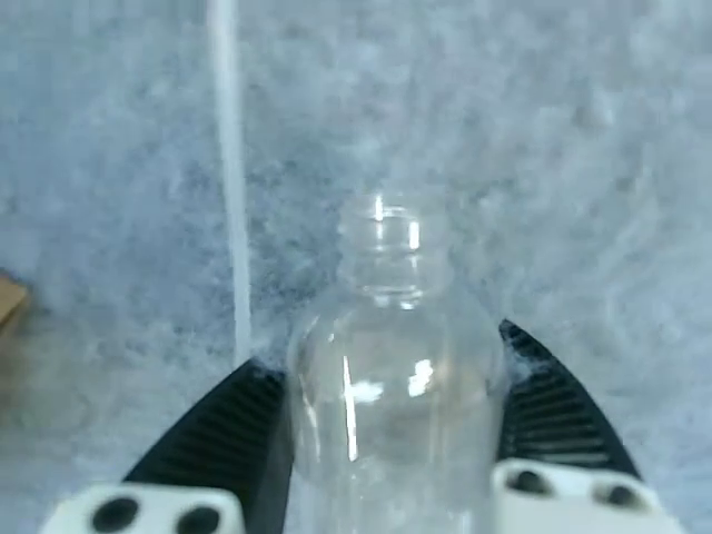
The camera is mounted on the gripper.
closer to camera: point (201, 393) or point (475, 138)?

Point (475, 138)

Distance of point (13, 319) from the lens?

11.2 cm

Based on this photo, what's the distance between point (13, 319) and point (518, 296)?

11.4 cm

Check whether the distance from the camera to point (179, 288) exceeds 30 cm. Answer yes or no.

No

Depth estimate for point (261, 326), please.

12.7 cm

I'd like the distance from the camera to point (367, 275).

12.7 cm

